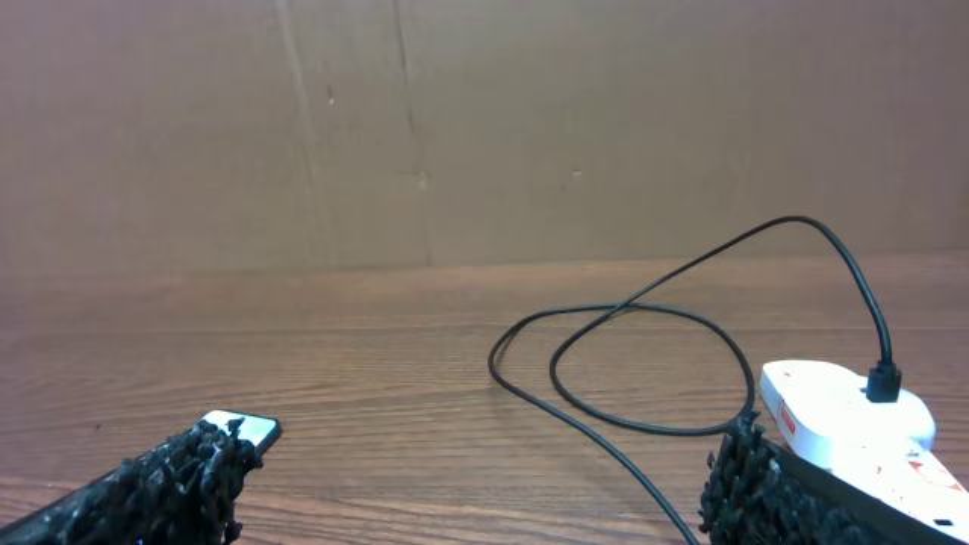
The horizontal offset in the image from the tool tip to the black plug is 22.5 cm right.
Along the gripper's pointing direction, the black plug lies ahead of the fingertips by 15.1 cm.
